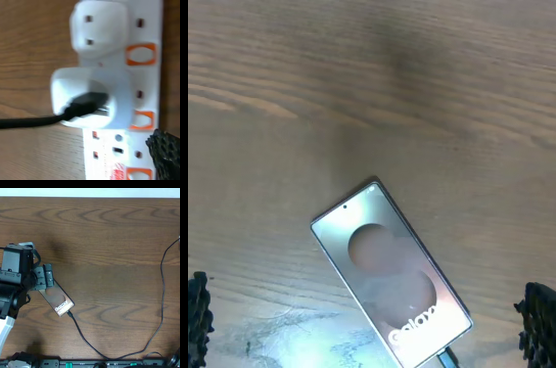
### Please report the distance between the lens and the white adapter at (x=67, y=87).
around 124 millimetres

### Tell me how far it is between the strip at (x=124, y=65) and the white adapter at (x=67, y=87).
around 49 millimetres

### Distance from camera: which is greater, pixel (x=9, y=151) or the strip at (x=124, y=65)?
pixel (x=9, y=151)

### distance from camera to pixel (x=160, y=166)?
around 91 millimetres

